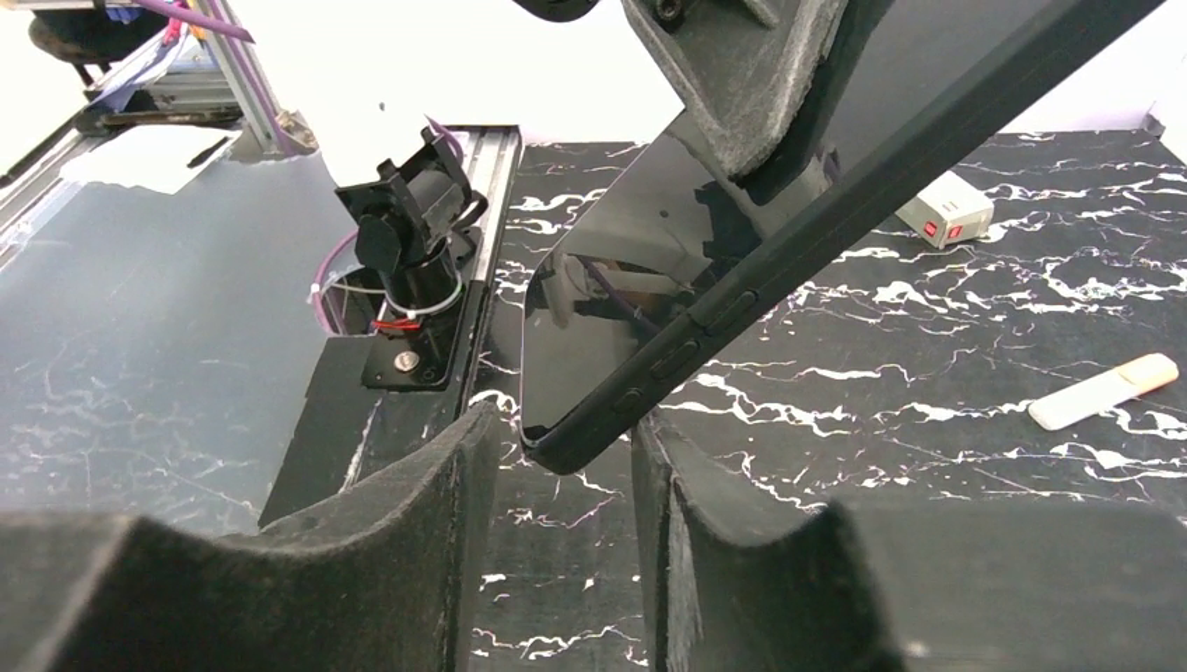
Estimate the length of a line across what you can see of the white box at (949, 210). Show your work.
Actual span: about 6.7 cm
Opposite edges: (926, 240), (971, 185)
Apparent span = sqrt((971 - 926)^2 + (240 - 185)^2) = 71 px
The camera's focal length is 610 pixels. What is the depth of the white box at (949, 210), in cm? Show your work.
Distance from the camera = focal length * actual span / apparent span = 610 * 6.7 / 71 = 57.6 cm
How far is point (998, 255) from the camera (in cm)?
54.3
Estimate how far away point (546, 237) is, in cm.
59.2
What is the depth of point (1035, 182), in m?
0.613
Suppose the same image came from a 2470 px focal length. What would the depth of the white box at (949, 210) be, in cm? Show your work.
Distance from the camera = focal length * actual span / apparent span = 2470 * 6.7 / 71 = 233.1 cm
